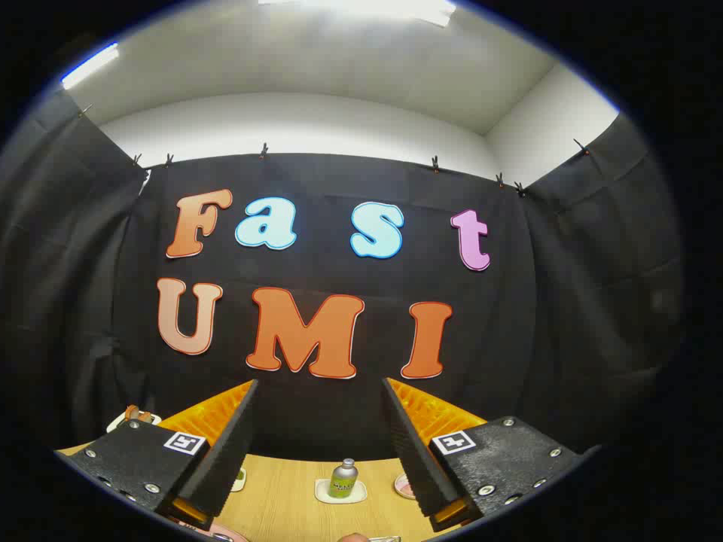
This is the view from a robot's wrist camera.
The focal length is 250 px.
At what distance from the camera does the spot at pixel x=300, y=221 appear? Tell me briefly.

Roughly 851 mm.

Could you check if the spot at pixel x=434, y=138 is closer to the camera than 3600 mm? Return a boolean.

true

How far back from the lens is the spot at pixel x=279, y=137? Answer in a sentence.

The spot at pixel x=279, y=137 sits about 1622 mm away.

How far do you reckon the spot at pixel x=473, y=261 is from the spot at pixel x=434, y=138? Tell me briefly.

About 1887 mm apart.

